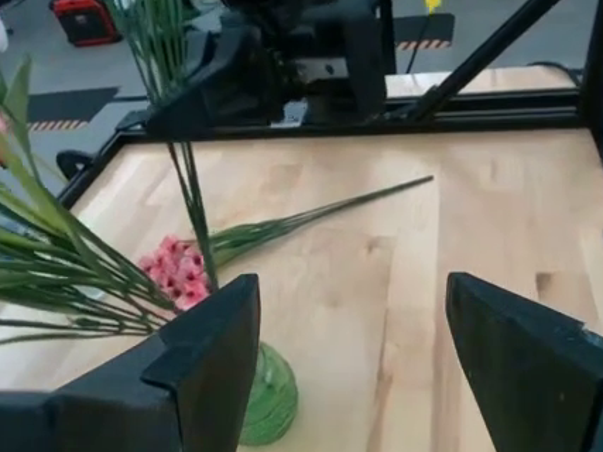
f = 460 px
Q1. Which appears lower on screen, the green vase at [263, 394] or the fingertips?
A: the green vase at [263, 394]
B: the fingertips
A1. A

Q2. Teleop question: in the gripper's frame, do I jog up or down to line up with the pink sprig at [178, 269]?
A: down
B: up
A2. A

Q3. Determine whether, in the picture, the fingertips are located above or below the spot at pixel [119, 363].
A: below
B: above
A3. B

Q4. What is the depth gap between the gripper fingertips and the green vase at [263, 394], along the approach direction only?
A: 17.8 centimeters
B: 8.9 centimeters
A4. A

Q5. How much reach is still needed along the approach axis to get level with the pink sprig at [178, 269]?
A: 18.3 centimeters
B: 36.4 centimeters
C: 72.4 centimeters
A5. B

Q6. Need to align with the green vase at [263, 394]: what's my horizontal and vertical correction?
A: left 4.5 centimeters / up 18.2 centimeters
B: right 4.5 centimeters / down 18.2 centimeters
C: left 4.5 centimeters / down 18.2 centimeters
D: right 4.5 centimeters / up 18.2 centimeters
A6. C

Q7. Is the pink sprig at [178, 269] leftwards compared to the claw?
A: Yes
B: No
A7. A

